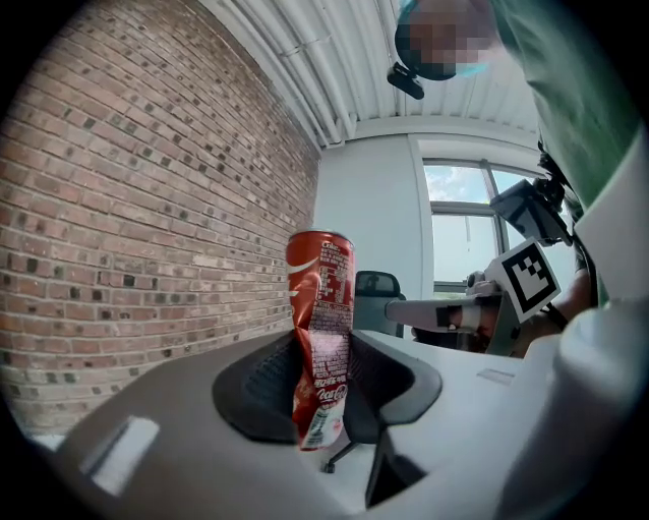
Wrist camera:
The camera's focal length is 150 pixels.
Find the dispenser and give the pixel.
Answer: The camera can't see the dispenser from here.
